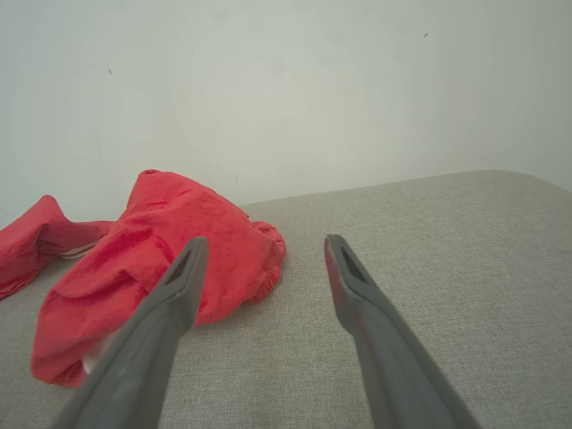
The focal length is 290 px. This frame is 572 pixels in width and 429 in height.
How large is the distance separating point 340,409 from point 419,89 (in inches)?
22.51

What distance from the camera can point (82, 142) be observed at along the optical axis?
2.031ft

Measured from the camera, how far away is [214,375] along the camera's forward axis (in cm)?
19.8

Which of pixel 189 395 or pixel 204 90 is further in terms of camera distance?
pixel 204 90

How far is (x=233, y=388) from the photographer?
0.188 meters

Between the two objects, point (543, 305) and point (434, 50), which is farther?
point (434, 50)

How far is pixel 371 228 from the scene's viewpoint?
0.337 meters

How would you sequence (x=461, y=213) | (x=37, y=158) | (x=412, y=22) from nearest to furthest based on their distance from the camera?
(x=461, y=213) < (x=412, y=22) < (x=37, y=158)

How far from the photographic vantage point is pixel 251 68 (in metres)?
0.559

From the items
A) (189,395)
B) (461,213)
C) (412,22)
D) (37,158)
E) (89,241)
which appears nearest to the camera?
(189,395)

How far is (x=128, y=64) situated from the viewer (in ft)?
1.834

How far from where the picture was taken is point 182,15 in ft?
1.733

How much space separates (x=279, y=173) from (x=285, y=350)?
1.542 ft

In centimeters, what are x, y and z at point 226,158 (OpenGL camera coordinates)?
(-12.5, 11.9, -62.7)

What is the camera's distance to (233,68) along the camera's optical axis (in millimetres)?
560

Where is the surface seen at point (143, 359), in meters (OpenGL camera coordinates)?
(-0.031, -0.031, -0.060)

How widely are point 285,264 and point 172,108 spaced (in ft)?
1.484

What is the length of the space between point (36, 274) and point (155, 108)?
0.379 m

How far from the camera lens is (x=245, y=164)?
0.632 meters

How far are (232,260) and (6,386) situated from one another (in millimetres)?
215

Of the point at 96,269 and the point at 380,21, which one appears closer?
the point at 96,269

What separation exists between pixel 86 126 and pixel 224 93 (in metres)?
0.303

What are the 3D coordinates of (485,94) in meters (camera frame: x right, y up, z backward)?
(0.373, 0.224, -0.563)
